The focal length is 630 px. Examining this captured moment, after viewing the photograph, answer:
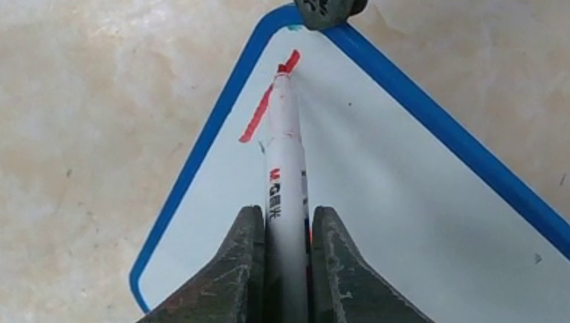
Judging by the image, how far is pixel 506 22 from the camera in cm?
35.6

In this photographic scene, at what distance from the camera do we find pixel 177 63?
365mm

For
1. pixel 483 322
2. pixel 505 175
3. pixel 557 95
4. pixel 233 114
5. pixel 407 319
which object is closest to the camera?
pixel 407 319

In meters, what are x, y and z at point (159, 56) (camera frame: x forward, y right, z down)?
(0.366, -0.072, -0.061)

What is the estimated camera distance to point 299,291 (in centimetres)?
11.4

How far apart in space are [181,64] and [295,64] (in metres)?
0.196

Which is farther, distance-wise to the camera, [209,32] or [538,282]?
[209,32]

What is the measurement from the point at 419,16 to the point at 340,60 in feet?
0.677

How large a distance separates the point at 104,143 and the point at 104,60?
0.049m

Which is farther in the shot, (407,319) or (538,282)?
(538,282)

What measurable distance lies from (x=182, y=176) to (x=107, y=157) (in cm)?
13.1

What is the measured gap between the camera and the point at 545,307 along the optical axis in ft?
0.566

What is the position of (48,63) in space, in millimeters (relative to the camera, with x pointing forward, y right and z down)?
(370, -137, -58)

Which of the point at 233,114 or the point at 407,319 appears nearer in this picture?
the point at 407,319

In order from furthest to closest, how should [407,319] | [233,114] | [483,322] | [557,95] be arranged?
[557,95] → [233,114] → [483,322] → [407,319]

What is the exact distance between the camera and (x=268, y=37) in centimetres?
18.4

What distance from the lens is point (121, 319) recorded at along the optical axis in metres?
0.349

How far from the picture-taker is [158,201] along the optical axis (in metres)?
0.356

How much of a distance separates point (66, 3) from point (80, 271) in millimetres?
156

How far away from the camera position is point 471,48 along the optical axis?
35.5 centimetres

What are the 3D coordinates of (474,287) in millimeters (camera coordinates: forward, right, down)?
(182, 55, 36)

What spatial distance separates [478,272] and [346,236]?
7.6 centimetres

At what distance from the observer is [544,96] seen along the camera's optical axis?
0.349 m
